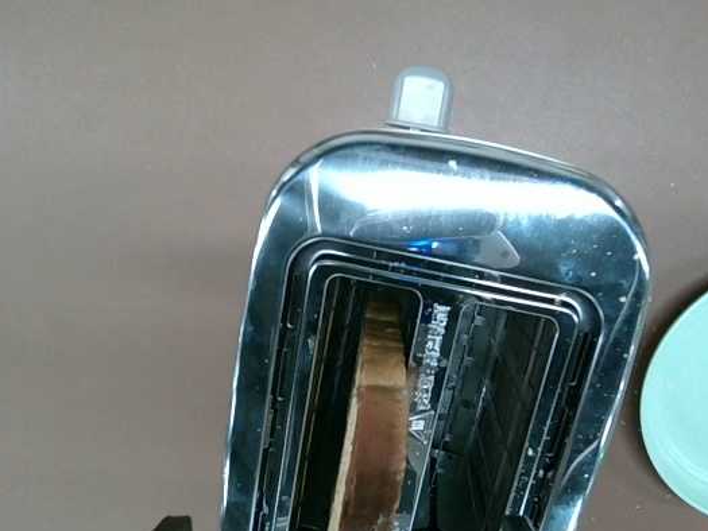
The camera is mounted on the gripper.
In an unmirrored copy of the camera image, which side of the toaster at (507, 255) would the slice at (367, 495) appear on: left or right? left
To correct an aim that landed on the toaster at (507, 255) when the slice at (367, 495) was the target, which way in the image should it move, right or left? left
